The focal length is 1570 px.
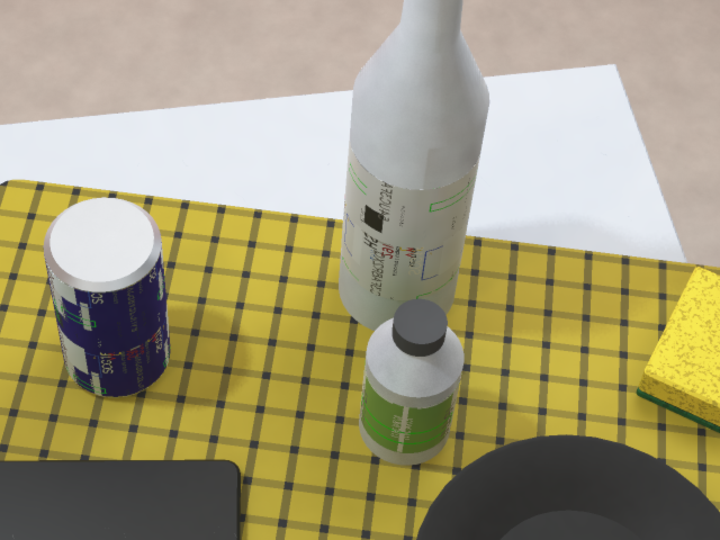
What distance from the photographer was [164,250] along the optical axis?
1.029 m

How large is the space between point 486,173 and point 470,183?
181 mm

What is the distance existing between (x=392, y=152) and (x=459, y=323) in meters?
0.186

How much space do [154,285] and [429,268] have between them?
0.167m

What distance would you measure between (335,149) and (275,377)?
190mm

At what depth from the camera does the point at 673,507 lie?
3.032 feet

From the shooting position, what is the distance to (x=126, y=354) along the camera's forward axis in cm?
92.2

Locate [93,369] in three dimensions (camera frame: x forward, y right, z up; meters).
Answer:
(0.933, -0.158, -0.059)

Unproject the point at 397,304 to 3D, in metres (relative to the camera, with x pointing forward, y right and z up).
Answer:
(0.971, 0.023, -0.021)

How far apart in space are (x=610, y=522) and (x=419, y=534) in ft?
0.385

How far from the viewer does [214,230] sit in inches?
40.96

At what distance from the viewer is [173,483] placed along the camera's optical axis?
91.8 centimetres

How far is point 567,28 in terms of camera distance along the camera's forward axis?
2020mm

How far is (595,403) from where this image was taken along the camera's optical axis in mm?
979

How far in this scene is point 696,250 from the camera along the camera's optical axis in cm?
182.5

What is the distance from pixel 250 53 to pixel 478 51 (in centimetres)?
28.8

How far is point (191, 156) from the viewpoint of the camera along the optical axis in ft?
3.531

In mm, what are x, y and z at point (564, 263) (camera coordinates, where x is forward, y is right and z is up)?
(1040, 135, 4)
